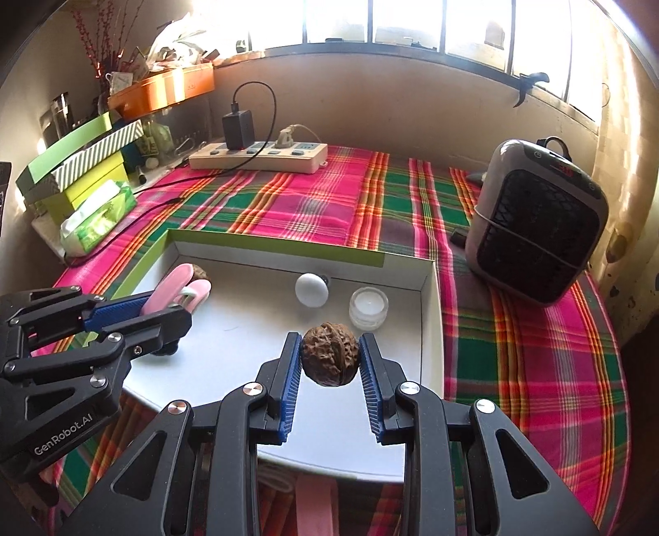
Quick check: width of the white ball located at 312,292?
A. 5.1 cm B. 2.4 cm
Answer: B. 2.4 cm
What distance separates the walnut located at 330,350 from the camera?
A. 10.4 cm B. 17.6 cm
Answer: A. 10.4 cm
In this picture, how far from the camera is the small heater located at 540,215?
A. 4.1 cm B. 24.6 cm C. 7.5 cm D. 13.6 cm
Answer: D. 13.6 cm
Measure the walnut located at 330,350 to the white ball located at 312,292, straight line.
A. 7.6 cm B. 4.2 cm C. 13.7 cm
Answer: A. 7.6 cm
